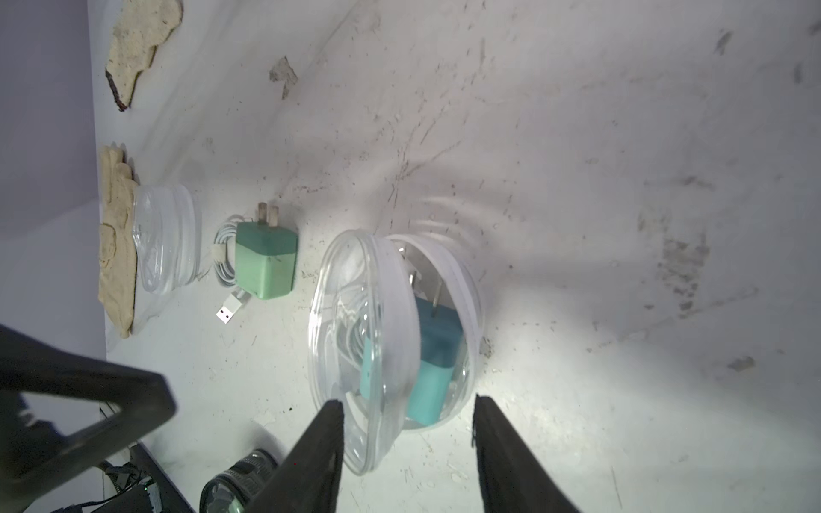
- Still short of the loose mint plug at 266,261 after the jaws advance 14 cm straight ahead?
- No
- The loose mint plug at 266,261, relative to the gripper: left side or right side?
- From what I can see, left.
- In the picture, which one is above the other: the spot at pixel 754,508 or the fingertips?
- The fingertips appear above the spot at pixel 754,508 in the picture.
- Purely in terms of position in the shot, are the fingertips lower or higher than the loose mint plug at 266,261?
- The fingertips are lower in the shot.
